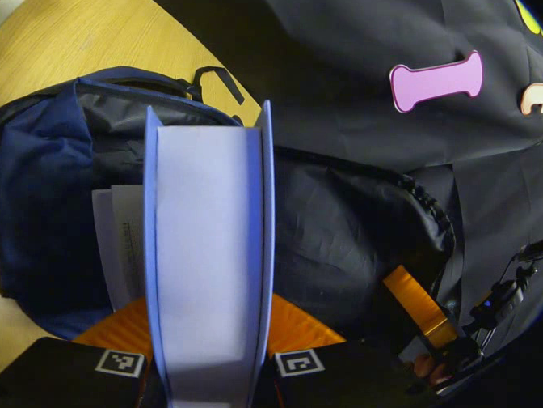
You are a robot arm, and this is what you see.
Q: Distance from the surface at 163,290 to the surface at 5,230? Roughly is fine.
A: around 14 centimeters
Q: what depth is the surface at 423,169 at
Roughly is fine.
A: around 71 centimeters
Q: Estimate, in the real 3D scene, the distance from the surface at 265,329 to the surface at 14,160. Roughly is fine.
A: around 19 centimeters
